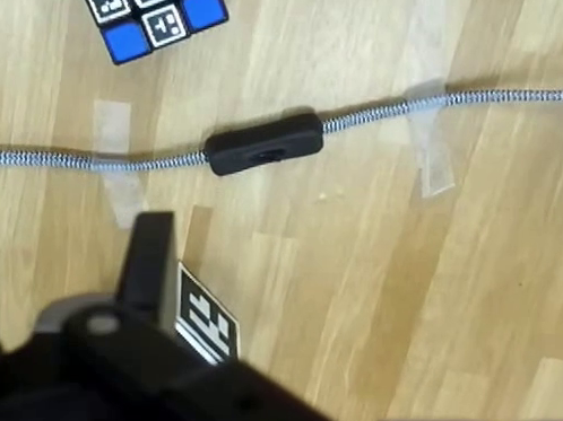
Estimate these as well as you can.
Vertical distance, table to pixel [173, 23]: 55 mm.
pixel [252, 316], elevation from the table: 0 mm.
